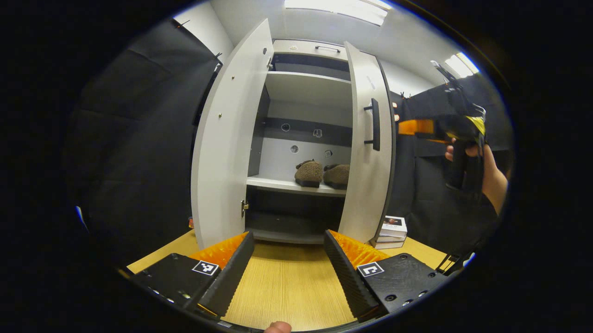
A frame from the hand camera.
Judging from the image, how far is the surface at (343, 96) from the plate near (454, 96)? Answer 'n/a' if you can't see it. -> n/a
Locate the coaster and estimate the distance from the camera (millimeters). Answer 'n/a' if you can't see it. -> n/a
